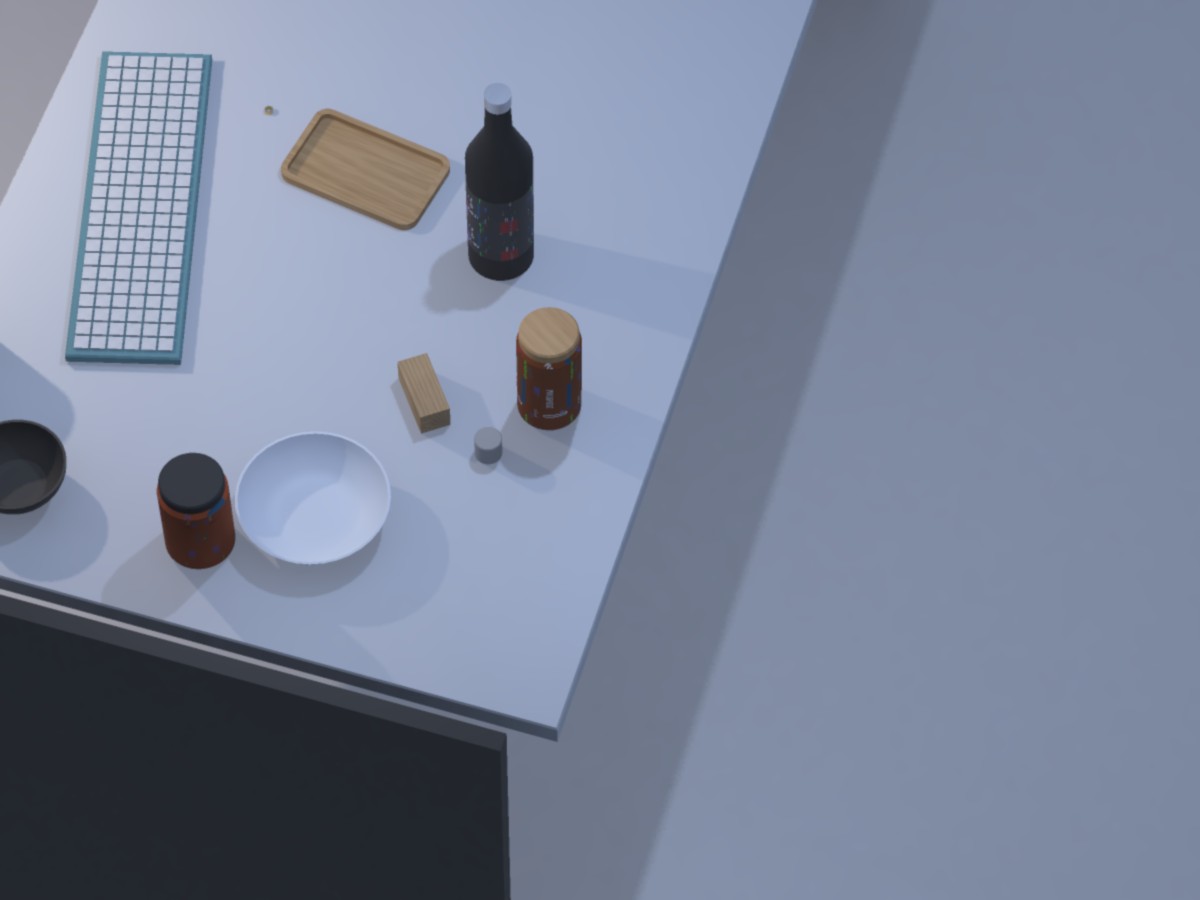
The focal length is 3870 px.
How much distance separates the camera from the bowl at pixel [312, 497]? No need to be exact.
About 4.3 m
Say the depth of the keyboard at pixel [139, 209]. No need to be exact.
About 4.5 m
Report the depth difference of the spot at pixel [1083, 128] with respect to the jar at pixel [195, 511]. No need to be exact.
About 1.2 m
i need the depth for the cylinder at pixel [488, 445]
No need to be exact.
About 4.3 m
Pick the farther one: the spot at pixel [412, 329] or the spot at pixel [356, 750].
The spot at pixel [412, 329]
